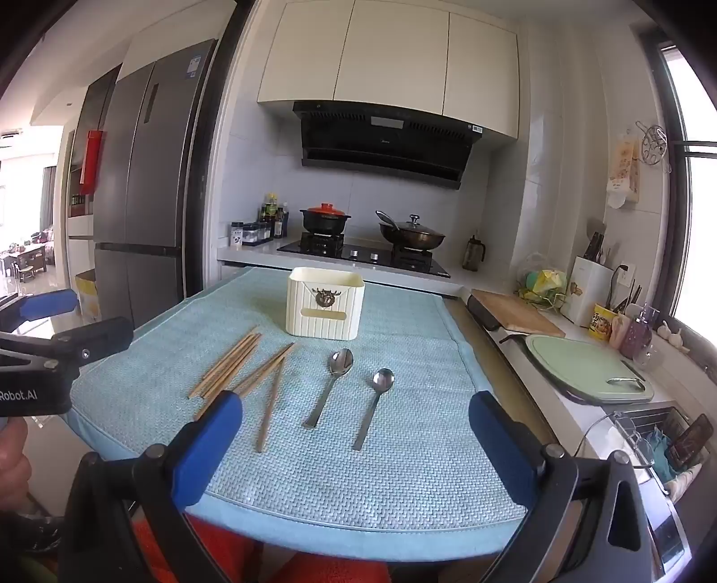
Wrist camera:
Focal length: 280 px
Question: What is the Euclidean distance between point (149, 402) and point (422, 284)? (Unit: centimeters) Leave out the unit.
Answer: 95.8

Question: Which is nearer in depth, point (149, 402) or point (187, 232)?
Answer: point (149, 402)

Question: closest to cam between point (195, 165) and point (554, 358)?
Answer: point (554, 358)

